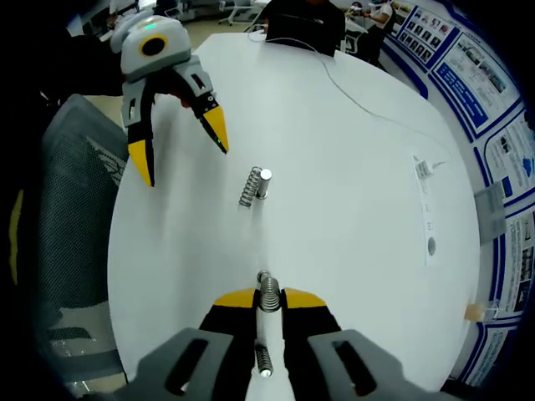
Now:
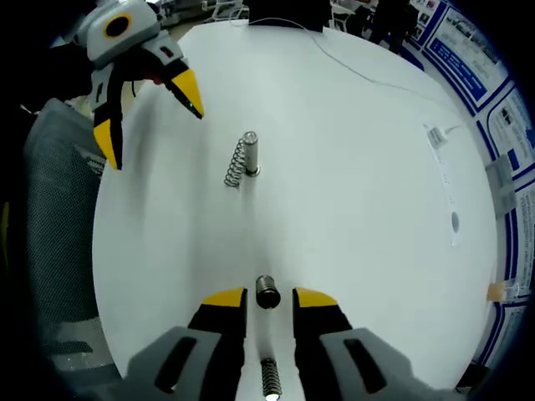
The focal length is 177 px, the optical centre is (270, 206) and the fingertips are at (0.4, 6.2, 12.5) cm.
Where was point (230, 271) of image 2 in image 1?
[235, 275]
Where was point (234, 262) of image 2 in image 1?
[242, 267]
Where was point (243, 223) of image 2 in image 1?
[251, 236]
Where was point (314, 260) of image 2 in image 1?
[305, 268]
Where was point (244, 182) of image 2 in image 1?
[254, 203]
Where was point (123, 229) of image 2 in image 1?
[142, 235]
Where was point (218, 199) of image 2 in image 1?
[232, 216]
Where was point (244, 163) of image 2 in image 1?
[256, 188]
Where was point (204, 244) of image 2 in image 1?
[218, 251]
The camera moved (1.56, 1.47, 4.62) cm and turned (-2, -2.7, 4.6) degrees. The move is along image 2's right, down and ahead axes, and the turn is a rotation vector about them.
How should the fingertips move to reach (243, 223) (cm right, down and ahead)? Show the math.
In image 1: (251, 236)
Lens distortion: small
With the camera's turn undone = (251, 236) rotated by (2, 2.7, -4.6) degrees = (262, 231)
Shift in x = 262 − 243 = 19 px
Pixels from centre = 262 − 270 = -8 px
Depth = (focal length × move right − pixels from centre × move ahead) ÷ shift = (177 × 1.56 − (-8) × 4.62) ÷ 19 = (276.12 − (-36.96)) ÷ 19 = 313.08 ÷ 19 = 16.5 cm
Right of the camera = (x − centre x) × depth ÷ focal length = (243 − 270) × 16.5 ÷ 177 = -2.5 cm
Down from the camera = (y − centre y) × depth ÷ focal length = (223 − 206) × 16.5 ÷ 177 = 1.6 cm
Offset = (right, down, depth) − fingertips = (-2.5, 1.6, 16.5) − (0.4, 6.2, 12.5) = (-2.9, -4.6, 4.0) cm
Between the fingers? no
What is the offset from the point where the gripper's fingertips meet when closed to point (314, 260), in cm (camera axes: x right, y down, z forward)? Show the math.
In image 1: (305, 268)
Lens distortion: small
With the camera's turn undone = (305, 268) rotated by (2, 2.7, -4.6) degrees = (318, 258)
Shift in x = 318 − 314 = 4 px, too small to triangulate
Depth by eye ≈ 16.0 cm
Right of the camera ≈ 4.2 cm
Down from the camera ≈ 5.1 cm
Offset = (right, down, depth) − fingertips = (4.2, 5.1, 16.0) − (0.4, 6.2, 12.5) = (3.8, -1.1, 3.5) cm
Between the fingers? no
